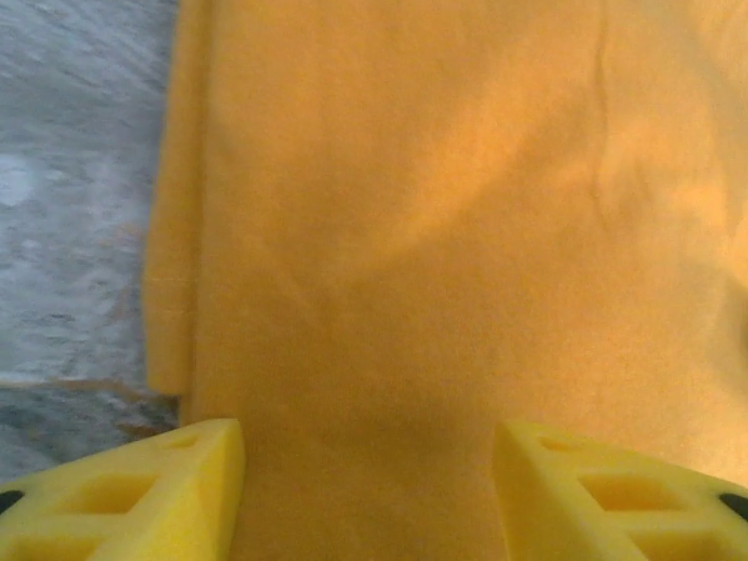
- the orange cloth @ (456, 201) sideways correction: right: 2.2 cm
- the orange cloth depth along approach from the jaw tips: 5.0 cm
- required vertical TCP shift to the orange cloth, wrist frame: up: 3.2 cm
